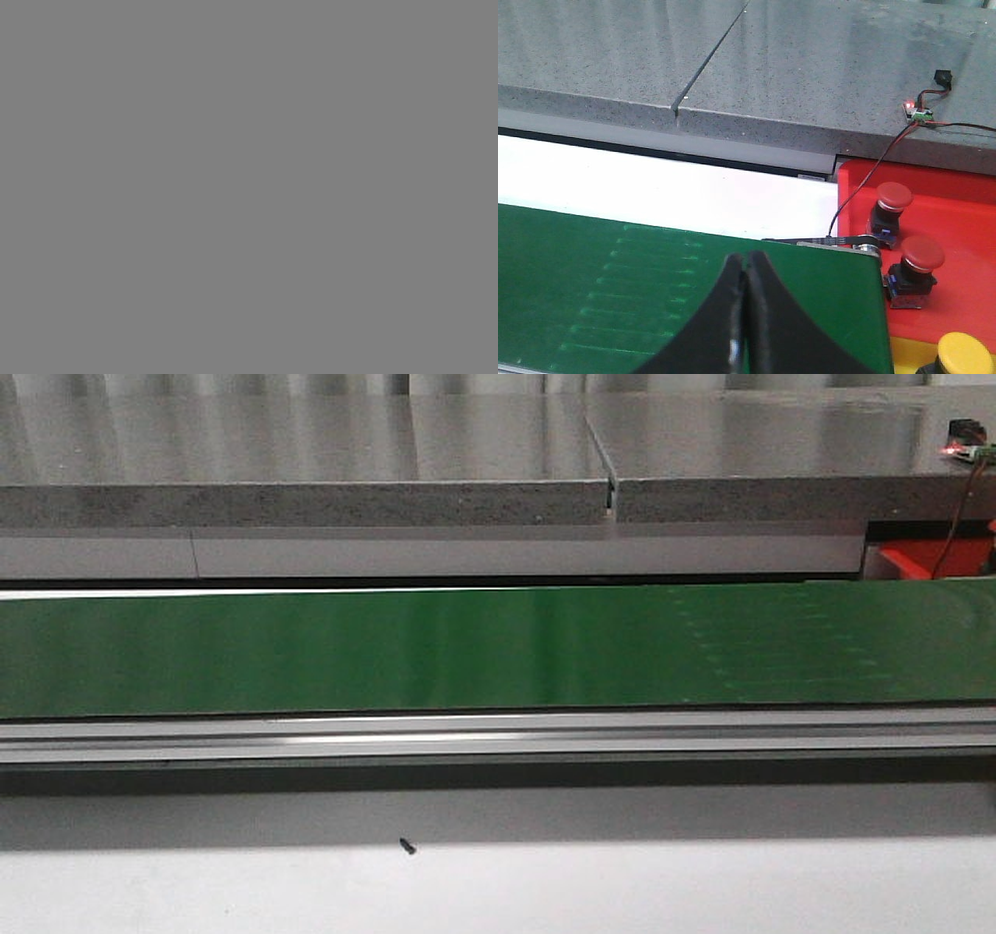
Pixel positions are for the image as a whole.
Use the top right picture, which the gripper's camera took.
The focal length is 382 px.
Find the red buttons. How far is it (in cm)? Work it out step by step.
Location: (895, 204)
Edges: (877, 197), (912, 197)
Span in pixels = 912 - 877 = 35 px
True span ≈ 3.5 cm
Depth = focal length · true span / span in pixels = 382 · 3.5 / 35 = 38.2 cm
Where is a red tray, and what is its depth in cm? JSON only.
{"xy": [965, 211], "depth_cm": 50.3}
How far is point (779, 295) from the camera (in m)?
0.087
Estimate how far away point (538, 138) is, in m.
0.614
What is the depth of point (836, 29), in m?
0.767
